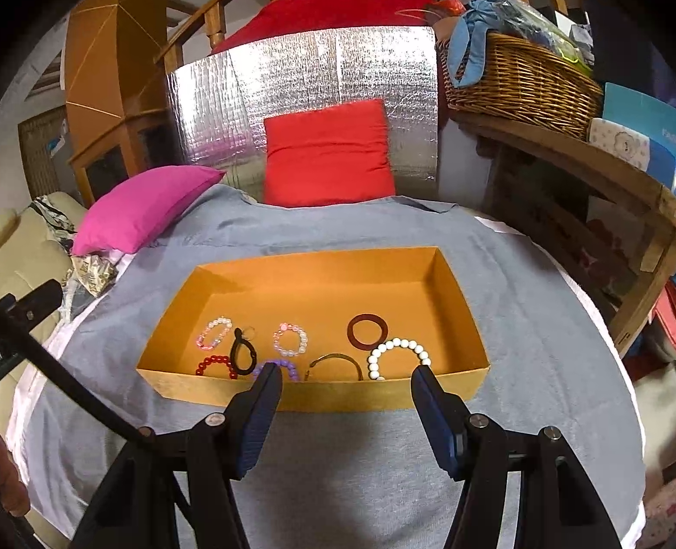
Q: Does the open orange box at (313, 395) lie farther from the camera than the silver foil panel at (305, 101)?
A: No.
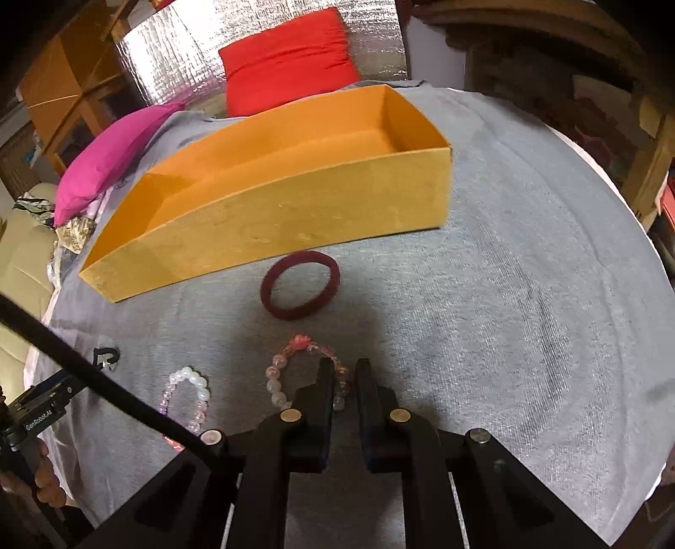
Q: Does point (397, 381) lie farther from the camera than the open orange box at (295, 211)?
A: No.
